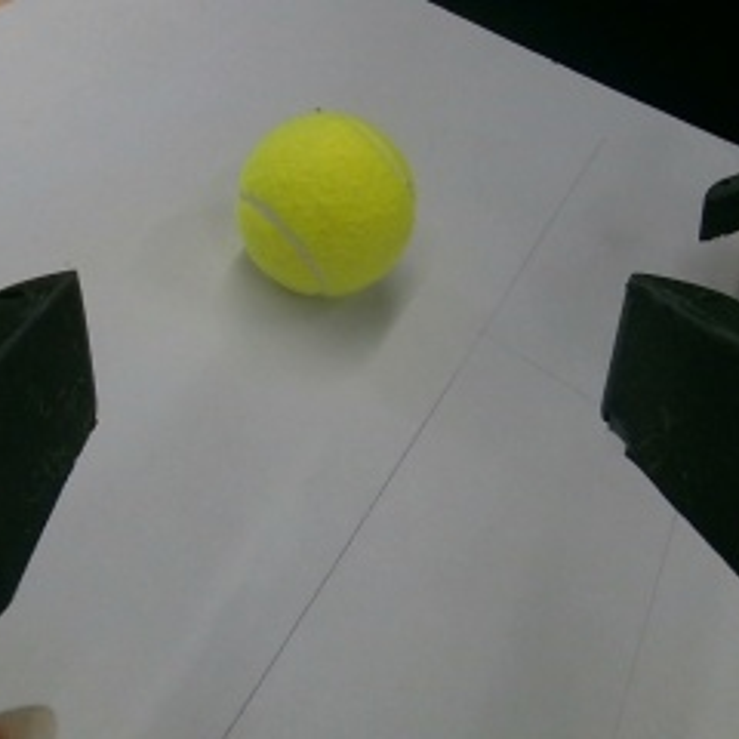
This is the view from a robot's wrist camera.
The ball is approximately 0.062 m in width.
